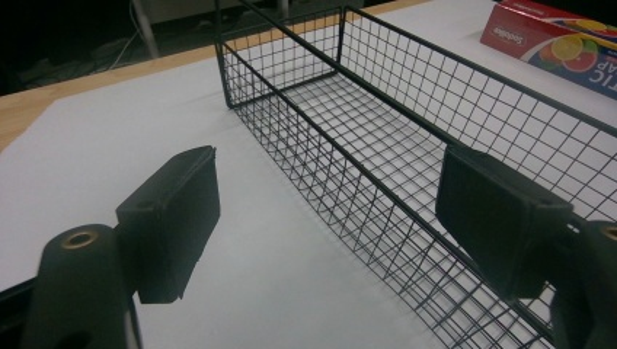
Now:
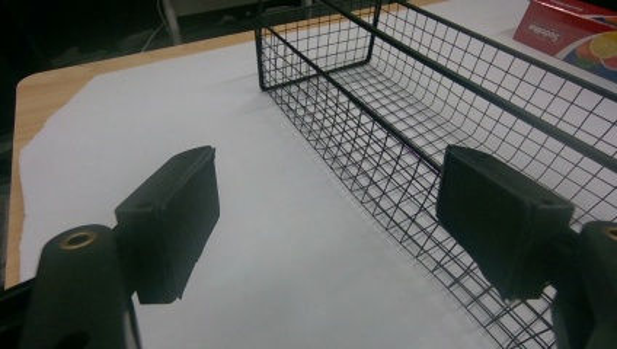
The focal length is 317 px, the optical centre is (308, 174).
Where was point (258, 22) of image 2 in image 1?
[218, 40]
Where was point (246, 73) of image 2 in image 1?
[214, 90]
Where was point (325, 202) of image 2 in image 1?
[292, 225]
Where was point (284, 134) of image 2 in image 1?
[251, 154]
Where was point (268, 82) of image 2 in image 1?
[233, 100]
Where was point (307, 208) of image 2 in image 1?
[274, 233]
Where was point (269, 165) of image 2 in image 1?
[236, 188]
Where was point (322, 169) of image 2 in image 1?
[289, 190]
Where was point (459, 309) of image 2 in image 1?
[425, 330]
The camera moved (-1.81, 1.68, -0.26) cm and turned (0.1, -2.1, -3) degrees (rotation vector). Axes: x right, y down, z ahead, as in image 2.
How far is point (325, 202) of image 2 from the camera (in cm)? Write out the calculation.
Match in image 1: (292, 225)
Lens distortion: small
Without the rotation = (292, 225) rotated by (-0.1, 2.1, 3) degrees = (301, 225)
Disparity in x = 301 − 325 = -24 px
Pixels from centre = 301 − 308 = -7 px
Depth = (focal length × move right − pixels from centre × move ahead) / disparity = (317 × (-1.81) − (-7) × (-0.26)) / (-24) = (-573.77 − 1.82) / (-24) = -575.59 / (-24) = 24.0 cm
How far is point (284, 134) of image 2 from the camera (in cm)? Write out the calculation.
Match in image 1: (251, 154)
Lens distortion: small
Without the rotation = (251, 154) rotated by (-0.1, 2.1, 3) degrees = (264, 152)
Disparity in x = 264 − 284 = -20 px
Pixels from centre = 264 − 308 = -44 px
Depth = (focal length × move right − pixels from centre × move ahead) / disparity = (317 × (-1.81) − (-44) × (-0.26)) / (-20) = (-573.77 − 11.44) / (-20) = -585.21 / (-20) = 29.3 cm
